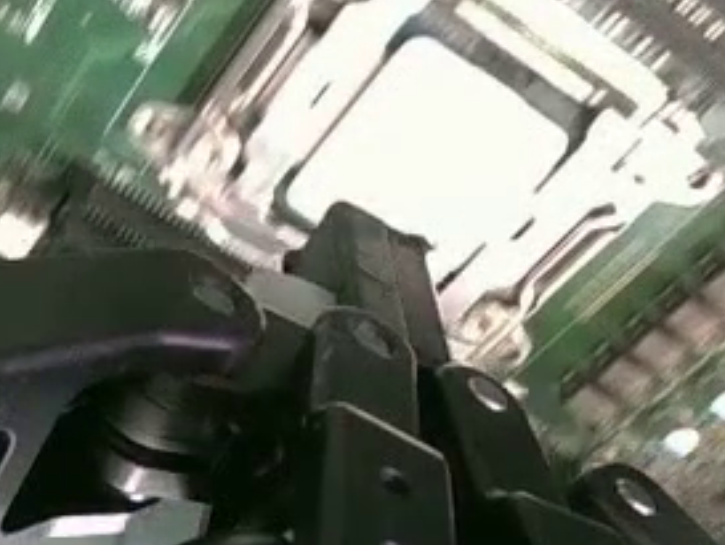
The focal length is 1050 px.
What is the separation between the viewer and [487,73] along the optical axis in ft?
0.66

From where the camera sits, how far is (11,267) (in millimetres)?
96

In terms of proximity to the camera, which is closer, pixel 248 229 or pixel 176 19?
pixel 176 19

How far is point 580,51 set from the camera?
0.658 feet

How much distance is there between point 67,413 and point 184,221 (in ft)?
0.40

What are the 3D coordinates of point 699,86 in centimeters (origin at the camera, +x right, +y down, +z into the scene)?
(6.4, -3.5, 20.6)

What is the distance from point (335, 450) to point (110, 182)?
14.4cm

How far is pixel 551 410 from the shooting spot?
255mm

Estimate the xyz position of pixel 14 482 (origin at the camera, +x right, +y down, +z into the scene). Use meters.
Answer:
(-0.033, 0.020, 0.096)

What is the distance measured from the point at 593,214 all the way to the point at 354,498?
14.4 cm

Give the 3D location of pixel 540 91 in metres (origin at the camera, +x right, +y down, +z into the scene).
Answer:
(0.033, -0.034, 0.203)

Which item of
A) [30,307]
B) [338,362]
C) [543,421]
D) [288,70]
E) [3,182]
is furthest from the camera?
[543,421]

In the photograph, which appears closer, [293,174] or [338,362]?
[338,362]

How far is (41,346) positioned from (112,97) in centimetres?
13.0

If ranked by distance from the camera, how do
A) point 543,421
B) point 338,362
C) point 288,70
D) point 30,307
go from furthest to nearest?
point 543,421 > point 288,70 > point 338,362 > point 30,307

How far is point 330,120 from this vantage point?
8.05 inches

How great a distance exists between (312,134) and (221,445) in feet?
0.35

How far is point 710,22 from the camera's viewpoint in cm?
19.8

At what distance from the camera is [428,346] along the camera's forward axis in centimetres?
13.6

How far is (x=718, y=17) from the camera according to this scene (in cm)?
19.7

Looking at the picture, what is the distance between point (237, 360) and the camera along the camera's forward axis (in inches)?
4.31

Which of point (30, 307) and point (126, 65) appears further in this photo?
point (126, 65)

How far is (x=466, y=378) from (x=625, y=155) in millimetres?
99
